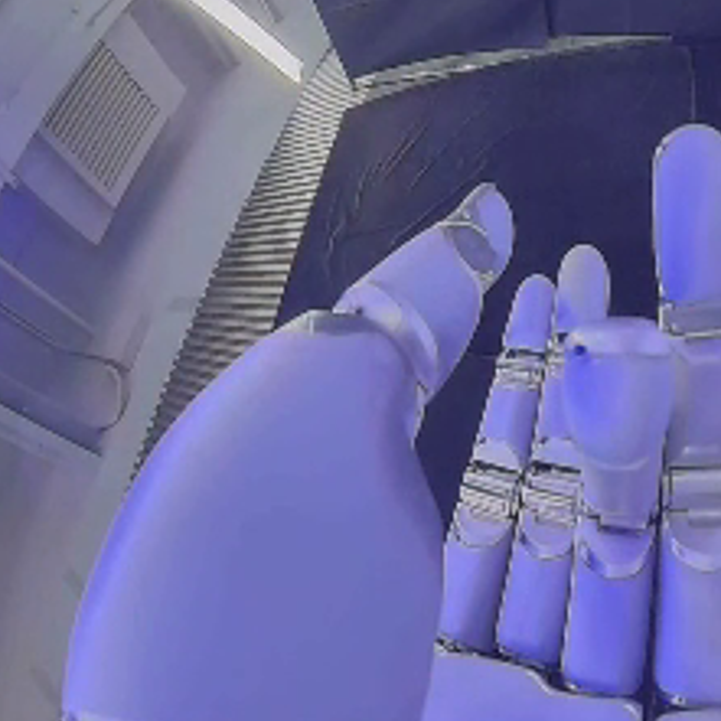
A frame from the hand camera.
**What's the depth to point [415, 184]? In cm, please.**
Roughly 109.5 centimeters

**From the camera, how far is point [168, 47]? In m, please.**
Roughly 1.779 meters

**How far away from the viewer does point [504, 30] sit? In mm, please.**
Roughly 1080 millimeters

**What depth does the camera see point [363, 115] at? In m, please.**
Roughly 1.357 meters

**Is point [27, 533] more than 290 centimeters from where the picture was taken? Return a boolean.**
False

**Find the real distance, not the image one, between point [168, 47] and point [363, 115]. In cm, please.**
Roughly 112.7 centimeters

